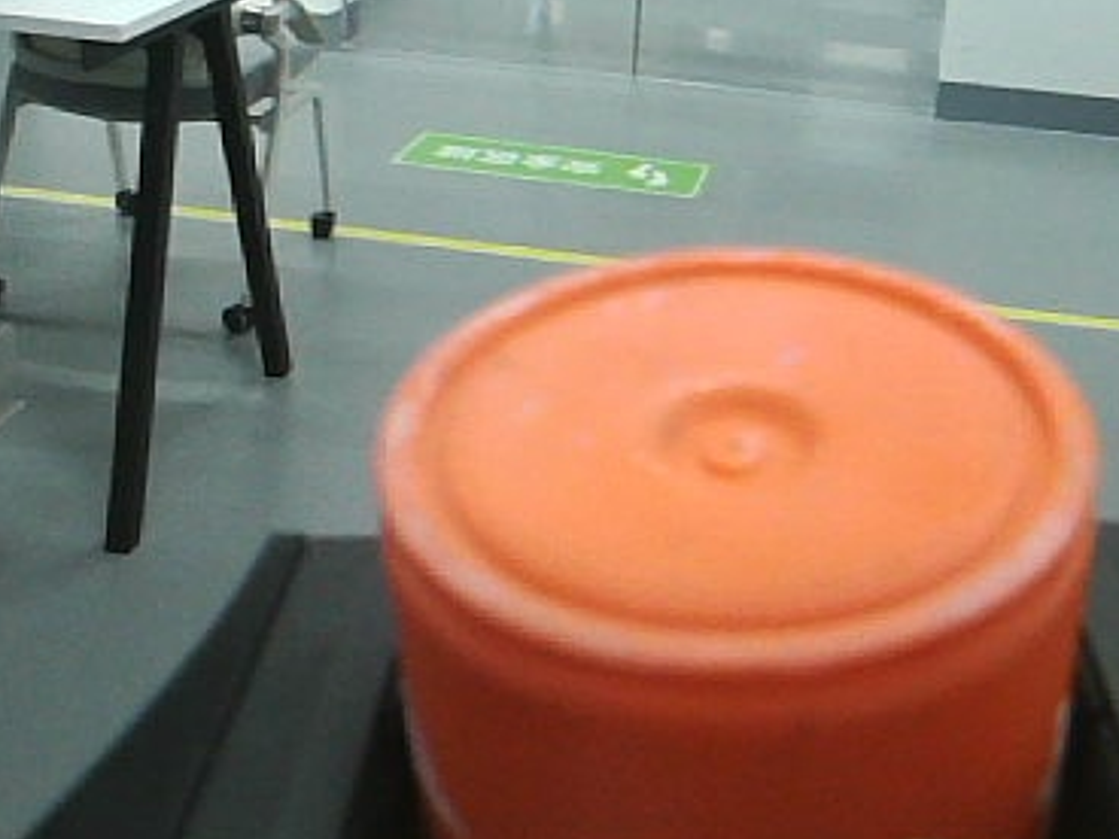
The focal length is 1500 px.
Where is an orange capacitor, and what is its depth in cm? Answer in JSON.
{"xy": [740, 518], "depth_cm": 7.9}
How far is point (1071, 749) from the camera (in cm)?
8.7
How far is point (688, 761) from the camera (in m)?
0.073
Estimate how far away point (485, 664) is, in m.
0.075
